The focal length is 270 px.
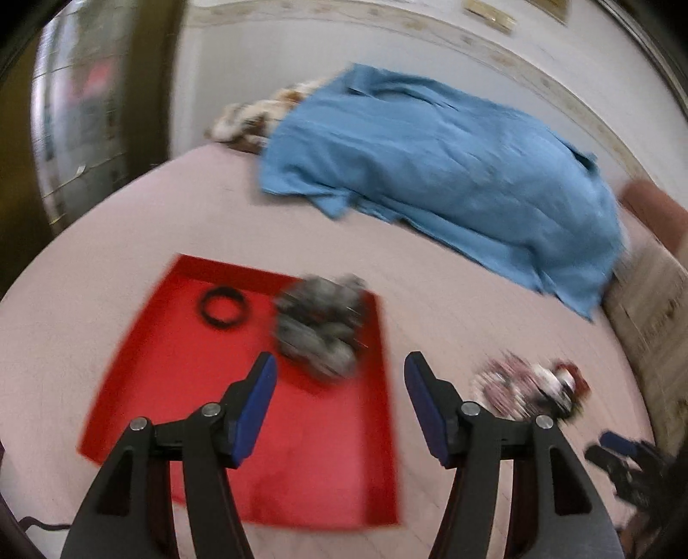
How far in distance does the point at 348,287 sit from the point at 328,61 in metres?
0.802

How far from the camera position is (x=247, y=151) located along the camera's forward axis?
57.7 centimetres

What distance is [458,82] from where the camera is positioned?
56.9 cm

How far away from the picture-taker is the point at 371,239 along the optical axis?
0.446 m

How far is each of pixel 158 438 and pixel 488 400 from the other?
0.317 metres

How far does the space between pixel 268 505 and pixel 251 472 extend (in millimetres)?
29

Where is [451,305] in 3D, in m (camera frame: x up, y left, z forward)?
(-0.025, -0.164, 0.369)

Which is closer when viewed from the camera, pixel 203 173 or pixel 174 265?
pixel 174 265

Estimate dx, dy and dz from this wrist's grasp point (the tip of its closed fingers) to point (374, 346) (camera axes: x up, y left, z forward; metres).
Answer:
(-0.023, -0.033, 0.126)

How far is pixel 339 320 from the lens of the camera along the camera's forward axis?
23.7 centimetres

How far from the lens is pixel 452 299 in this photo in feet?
1.249

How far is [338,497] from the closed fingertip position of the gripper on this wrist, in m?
0.126

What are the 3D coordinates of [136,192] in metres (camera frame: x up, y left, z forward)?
(0.194, 0.415, 0.390)

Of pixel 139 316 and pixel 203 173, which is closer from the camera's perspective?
pixel 139 316

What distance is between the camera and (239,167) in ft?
1.698

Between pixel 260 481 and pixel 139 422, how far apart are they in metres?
0.128

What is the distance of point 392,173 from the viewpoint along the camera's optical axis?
47.8 cm

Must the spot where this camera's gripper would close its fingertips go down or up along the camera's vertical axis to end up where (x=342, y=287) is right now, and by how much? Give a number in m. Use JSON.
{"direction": "up", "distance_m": 0.036}

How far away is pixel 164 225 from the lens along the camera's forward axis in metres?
0.337

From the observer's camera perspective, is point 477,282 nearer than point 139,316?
No

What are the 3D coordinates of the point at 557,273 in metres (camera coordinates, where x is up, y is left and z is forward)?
(0.041, -0.573, 0.527)

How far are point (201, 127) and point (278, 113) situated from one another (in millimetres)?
549

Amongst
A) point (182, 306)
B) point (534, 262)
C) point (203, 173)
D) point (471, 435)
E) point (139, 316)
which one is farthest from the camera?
point (534, 262)

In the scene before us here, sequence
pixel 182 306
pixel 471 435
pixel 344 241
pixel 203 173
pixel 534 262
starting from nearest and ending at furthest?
pixel 471 435 < pixel 182 306 < pixel 344 241 < pixel 203 173 < pixel 534 262

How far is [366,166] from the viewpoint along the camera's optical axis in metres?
0.483

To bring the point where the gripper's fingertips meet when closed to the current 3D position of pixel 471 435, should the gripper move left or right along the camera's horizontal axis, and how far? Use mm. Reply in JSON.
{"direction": "right", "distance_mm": 38}

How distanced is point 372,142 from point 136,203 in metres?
0.482
